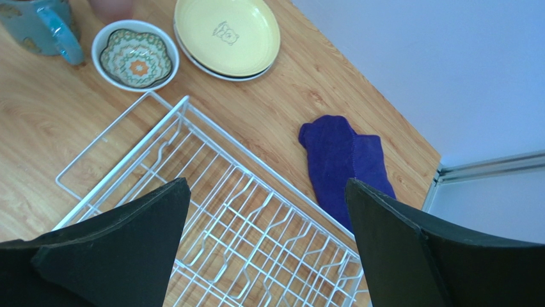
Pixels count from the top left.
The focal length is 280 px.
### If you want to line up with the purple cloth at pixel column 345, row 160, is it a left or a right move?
right

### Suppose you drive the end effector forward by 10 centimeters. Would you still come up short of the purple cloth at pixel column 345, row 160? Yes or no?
yes

